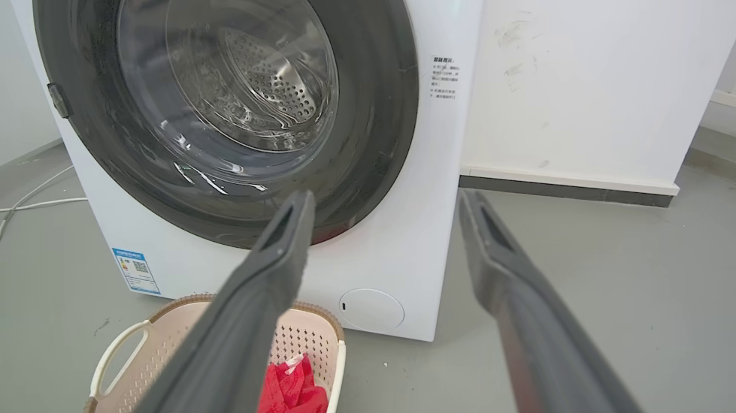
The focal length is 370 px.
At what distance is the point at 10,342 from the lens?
2.350 feet

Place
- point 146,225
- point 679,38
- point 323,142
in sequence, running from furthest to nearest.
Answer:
point 679,38, point 146,225, point 323,142

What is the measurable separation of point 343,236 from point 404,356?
0.277 m

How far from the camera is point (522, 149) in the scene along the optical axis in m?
1.046

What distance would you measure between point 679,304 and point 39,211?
1641 mm

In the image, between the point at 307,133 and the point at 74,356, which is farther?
the point at 74,356

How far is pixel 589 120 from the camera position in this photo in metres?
0.965

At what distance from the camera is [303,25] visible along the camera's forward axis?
0.442 metres

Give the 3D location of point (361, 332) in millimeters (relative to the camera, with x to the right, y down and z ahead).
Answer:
(-14, 240, 734)

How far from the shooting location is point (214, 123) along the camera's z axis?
577mm

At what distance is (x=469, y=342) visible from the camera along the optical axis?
712 mm

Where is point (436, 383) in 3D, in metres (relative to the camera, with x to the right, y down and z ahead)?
(0.114, 0.300, 0.650)

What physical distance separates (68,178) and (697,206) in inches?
76.76

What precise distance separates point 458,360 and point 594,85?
752 millimetres

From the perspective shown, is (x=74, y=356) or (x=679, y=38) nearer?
(x=74, y=356)

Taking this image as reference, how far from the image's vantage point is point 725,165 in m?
1.194

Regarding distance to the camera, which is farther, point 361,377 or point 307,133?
point 361,377

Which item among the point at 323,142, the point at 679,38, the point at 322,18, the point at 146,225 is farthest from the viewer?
the point at 679,38

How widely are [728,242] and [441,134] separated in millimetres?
986

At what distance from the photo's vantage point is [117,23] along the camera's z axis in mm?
464

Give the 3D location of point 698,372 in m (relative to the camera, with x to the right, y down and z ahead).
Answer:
(0.583, 0.295, 0.646)

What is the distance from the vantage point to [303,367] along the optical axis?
0.612m

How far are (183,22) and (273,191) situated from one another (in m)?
0.252
